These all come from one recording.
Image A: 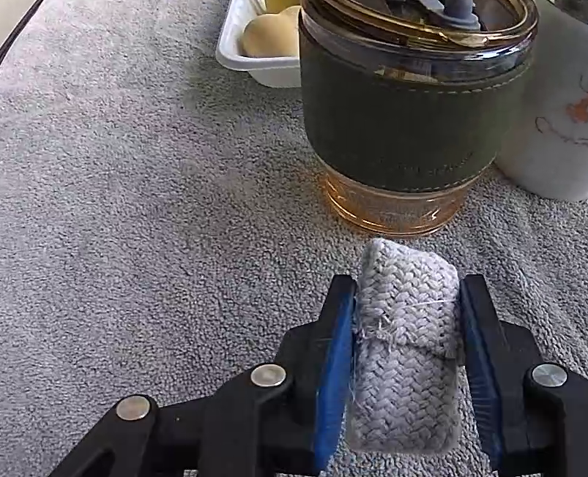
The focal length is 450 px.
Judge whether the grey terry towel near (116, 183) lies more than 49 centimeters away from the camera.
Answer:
No.
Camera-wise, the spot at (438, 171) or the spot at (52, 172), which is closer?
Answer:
The spot at (438, 171).
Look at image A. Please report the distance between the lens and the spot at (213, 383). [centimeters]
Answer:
16.9 centimeters.
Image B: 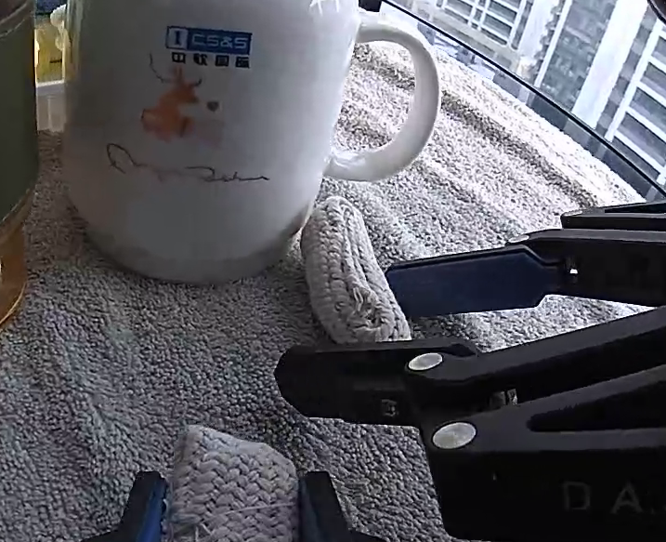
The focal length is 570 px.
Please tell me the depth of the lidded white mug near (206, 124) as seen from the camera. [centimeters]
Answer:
14.2 centimeters.
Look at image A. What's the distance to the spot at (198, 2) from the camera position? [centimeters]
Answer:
36.3 centimeters.
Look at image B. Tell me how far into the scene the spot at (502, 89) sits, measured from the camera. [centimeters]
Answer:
40.0 centimeters.
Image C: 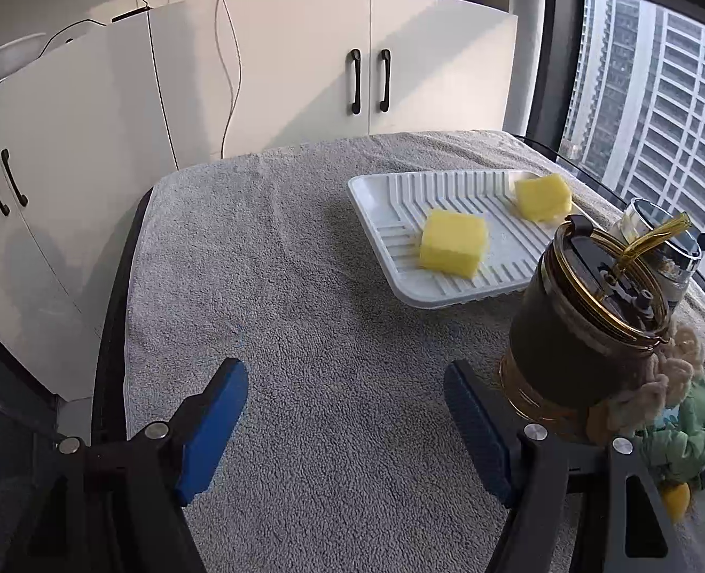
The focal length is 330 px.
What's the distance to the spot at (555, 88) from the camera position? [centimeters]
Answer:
59.3 centimeters.
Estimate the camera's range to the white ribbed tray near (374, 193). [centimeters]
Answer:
35.9 centimeters.
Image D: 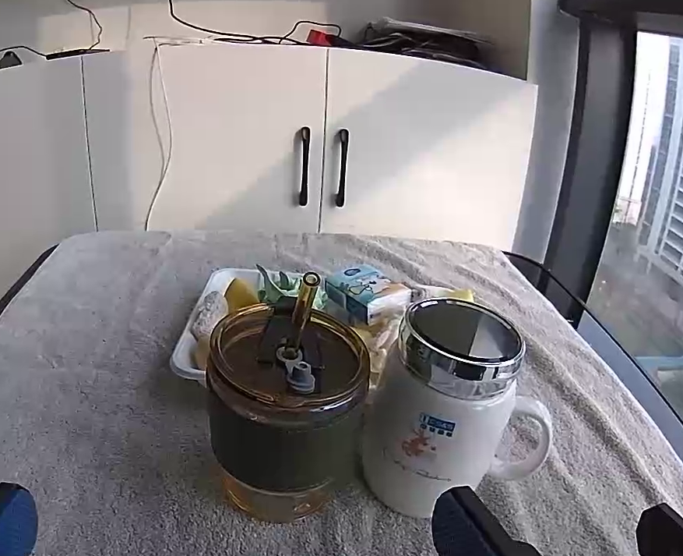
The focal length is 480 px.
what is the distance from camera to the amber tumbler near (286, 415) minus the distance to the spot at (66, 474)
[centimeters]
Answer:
-4.7 centimeters.
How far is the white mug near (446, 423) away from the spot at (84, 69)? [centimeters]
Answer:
71.4 centimeters.
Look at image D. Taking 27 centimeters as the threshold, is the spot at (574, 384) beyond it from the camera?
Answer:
Yes.
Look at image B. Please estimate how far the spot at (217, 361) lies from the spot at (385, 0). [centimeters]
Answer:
51.4 centimeters.
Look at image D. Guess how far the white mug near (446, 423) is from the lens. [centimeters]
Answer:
25.0 centimeters.
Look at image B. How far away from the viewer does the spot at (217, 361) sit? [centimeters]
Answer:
15.9 centimeters.
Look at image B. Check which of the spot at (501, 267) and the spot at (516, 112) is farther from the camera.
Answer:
The spot at (516, 112).
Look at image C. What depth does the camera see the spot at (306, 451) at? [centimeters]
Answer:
17.9 centimeters.
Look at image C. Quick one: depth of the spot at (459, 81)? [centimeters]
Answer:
59.0 centimeters.
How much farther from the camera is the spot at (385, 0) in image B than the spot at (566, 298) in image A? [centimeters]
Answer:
38.4 centimeters.
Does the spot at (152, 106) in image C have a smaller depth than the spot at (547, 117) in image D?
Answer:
Yes.
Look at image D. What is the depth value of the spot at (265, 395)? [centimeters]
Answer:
21.7 centimeters.
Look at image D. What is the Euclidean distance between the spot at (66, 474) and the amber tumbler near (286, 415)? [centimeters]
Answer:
17.7 centimeters.
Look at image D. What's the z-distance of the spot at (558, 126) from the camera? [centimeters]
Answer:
80.6 centimeters.
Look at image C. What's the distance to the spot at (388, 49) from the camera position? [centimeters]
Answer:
49.9 centimeters.
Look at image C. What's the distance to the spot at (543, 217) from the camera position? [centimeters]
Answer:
33.9 centimeters.
